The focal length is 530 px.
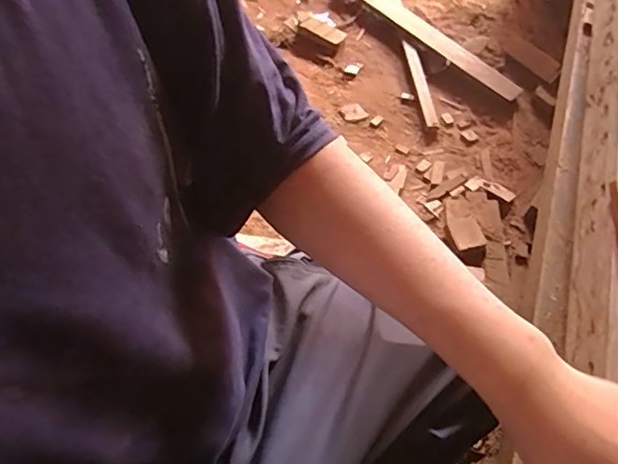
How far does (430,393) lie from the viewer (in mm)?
528

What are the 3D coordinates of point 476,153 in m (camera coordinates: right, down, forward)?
(0.318, -0.145, 1.013)

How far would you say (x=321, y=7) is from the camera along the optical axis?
1.261 m

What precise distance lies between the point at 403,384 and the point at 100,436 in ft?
1.059

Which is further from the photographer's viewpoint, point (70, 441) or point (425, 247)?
point (425, 247)

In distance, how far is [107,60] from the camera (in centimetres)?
25.5

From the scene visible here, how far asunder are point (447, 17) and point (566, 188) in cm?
76.9

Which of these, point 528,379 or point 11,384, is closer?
point 11,384

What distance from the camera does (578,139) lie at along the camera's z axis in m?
0.620

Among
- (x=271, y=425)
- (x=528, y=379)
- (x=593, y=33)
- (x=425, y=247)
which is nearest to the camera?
(x=528, y=379)

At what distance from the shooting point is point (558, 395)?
1.017ft

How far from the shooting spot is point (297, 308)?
0.558 meters

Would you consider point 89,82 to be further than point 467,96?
No

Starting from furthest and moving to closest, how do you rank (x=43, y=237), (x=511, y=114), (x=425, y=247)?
(x=511, y=114), (x=425, y=247), (x=43, y=237)

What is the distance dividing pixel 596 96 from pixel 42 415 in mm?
646

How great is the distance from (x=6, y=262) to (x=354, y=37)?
3.588 feet

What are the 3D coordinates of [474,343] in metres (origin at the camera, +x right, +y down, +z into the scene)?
(0.106, 0.072, 0.334)

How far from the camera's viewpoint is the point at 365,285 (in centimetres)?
38.5

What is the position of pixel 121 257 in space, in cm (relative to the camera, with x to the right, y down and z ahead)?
(-10.0, 1.5, 29.0)

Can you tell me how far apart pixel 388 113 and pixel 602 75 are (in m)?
0.493

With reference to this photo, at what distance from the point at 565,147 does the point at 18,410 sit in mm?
610

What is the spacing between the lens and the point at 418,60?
1156 mm

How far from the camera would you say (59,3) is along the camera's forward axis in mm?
225
